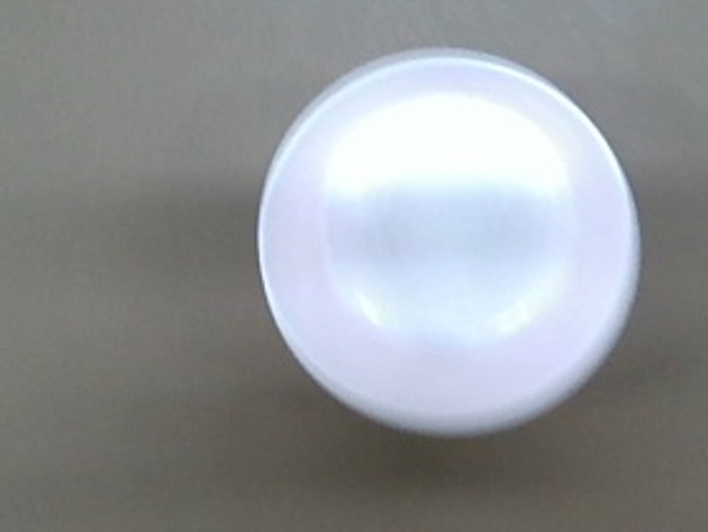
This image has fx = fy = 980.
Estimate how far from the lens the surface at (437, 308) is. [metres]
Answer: Around 0.36 metres
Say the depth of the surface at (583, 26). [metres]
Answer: Around 0.34 metres
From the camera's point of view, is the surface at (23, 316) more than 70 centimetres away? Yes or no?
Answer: No
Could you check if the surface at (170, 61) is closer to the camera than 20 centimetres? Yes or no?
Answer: No
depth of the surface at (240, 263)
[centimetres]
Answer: Around 37 centimetres
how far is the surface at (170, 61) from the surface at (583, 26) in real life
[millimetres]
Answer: Around 149 millimetres
